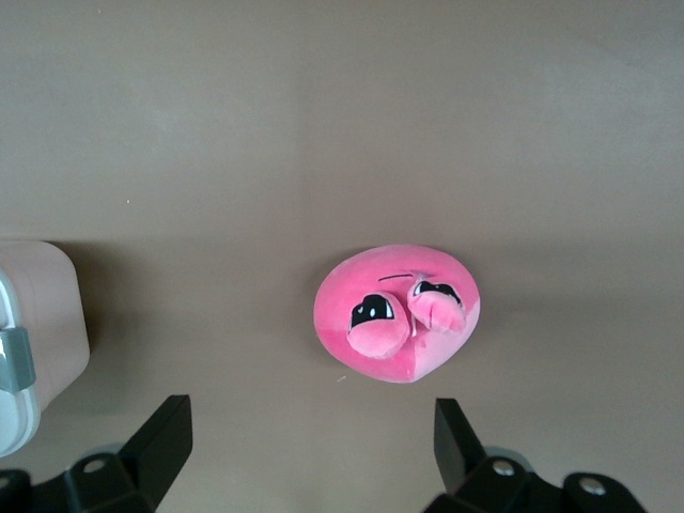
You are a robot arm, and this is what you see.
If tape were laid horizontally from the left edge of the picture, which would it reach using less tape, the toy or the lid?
The lid.
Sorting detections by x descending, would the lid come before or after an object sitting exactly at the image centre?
After.
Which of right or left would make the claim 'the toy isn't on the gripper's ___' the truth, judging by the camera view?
Left.
